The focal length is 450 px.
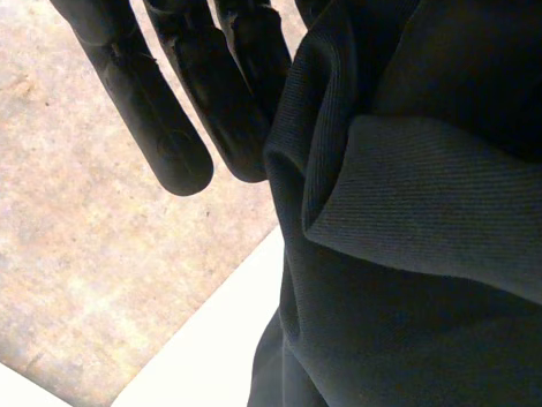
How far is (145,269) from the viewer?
729 mm

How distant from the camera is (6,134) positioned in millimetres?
642

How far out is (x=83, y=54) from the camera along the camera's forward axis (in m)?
0.645

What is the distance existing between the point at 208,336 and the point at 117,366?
0.178 metres

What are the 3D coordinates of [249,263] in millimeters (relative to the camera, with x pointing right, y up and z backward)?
(-33, -96, -743)

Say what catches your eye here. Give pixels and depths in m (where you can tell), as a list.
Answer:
- shorts [488, 251]
- grey concrete wall [50, 193]: 0.672 m

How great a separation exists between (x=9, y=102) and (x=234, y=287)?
41.3cm

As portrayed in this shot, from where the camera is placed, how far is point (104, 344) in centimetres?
73.6

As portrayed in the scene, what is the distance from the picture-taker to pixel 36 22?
0.622 metres

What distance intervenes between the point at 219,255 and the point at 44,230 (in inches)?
10.21

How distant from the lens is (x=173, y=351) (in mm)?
722

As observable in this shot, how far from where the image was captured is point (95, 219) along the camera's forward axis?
695mm

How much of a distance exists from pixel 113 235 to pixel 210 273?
0.532 ft

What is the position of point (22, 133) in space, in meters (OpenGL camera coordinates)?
(-0.343, 0.098, -0.646)

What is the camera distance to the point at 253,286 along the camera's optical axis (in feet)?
2.257
